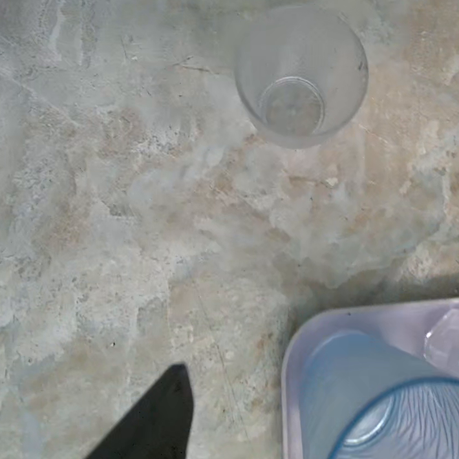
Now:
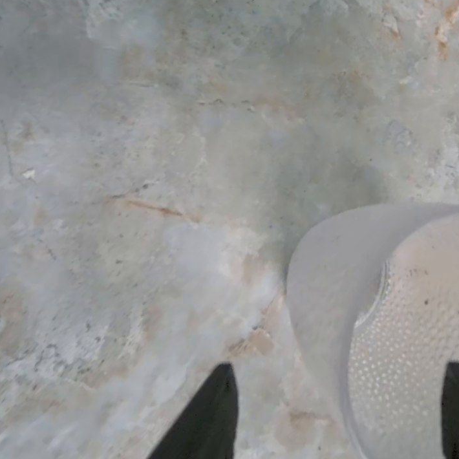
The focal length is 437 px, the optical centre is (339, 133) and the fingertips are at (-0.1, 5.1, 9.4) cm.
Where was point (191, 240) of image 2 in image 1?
[215, 83]
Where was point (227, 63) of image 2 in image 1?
out of view
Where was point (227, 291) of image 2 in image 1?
[240, 109]
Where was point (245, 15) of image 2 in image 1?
out of view
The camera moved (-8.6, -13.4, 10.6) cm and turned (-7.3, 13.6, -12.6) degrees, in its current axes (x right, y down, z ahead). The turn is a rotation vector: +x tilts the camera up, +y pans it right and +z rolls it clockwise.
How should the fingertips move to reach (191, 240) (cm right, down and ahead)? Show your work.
In image 1: (215, 83)
Lens distortion: small
Corrected for the turn = (215, 83) rotated by (7.3, -13.6, 12.6) degrees = (111, -25)
Parallax in y = -25 − 240 = -265 px
Pixels from centre = -25 − 133 = -158 px
Depth = (focal length × move down − pixels from centre × move ahead) / parallax = (437 × (-13.4) − (-158) × 10.6) / (-265) = (-5855.8 − (-1674.8)) / (-265) = -4181 / (-265) = 15.8 cm
Right of the camera ≈ -5.4 cm
Down from the camera ≈ 3.6 cm
From the fingertips = (right, down, depth) − fingertips = (-5.4, 3.6, 15.8) − (-0.1, 5.1, 9.4) = (-5.3, -1.5, 6.4) cm
Would closing now pinch that exact spot? no
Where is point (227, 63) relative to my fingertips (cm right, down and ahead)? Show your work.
In image 1: out of view, so can't triangulate
Depth by eye ≈ 17.5 cm
Right of the camera ≈ -4.5 cm
Down from the camera ≈ -2.6 cm
From the fingertips = (right, down, depth) − fingertips = (-4.5, -2.6, 17.5) − (-0.1, 5.1, 9.4) = (-4.4, -7.7, 8.1) cm
Would closing now pinch that exact spot? no
